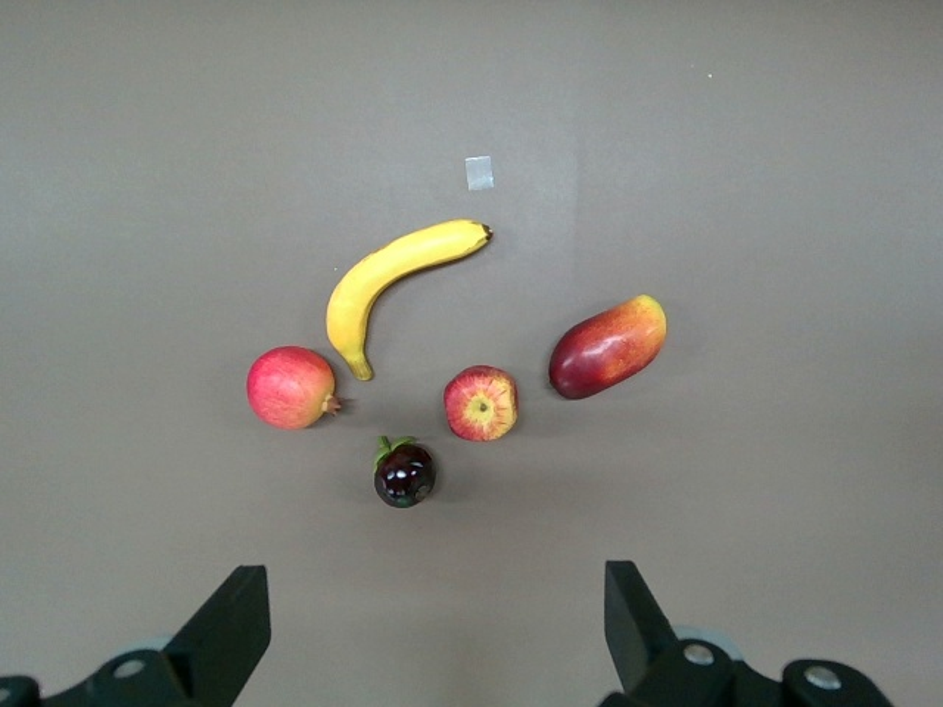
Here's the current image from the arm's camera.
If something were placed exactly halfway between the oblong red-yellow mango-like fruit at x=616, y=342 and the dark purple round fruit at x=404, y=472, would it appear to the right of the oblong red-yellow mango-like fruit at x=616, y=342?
no
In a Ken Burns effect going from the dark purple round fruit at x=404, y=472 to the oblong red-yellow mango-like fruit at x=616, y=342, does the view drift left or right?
right
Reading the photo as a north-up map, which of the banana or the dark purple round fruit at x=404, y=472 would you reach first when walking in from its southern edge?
the dark purple round fruit
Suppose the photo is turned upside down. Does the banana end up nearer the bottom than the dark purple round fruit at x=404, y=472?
yes
